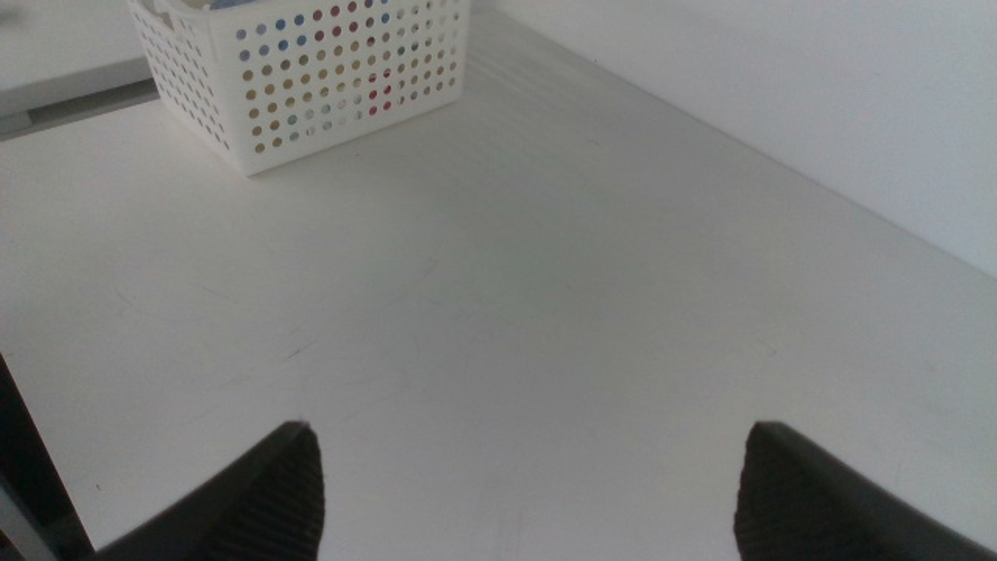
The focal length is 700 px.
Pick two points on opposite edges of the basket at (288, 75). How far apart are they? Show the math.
Real size ~ 27.3 cm
Opposite edges: (158, 87), (461, 87)
Apparent size = 461 - 158 = 303 px
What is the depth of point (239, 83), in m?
0.53
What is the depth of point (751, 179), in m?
0.63
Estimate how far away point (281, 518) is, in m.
0.10
